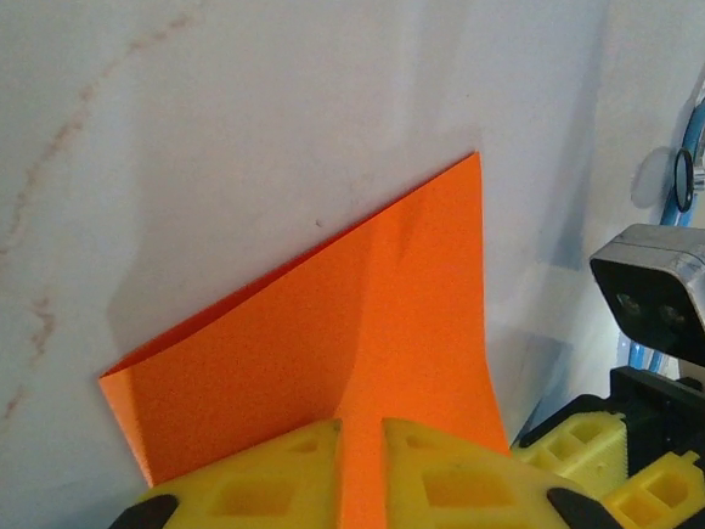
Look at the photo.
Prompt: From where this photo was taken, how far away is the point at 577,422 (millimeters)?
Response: 186 mm

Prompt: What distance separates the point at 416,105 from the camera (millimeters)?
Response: 97 mm

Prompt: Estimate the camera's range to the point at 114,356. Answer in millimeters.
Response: 60 mm

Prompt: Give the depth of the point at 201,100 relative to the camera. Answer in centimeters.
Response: 6.2 cm

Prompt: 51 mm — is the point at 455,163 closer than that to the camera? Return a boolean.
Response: false

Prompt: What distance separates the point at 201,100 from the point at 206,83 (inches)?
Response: 0.1 in

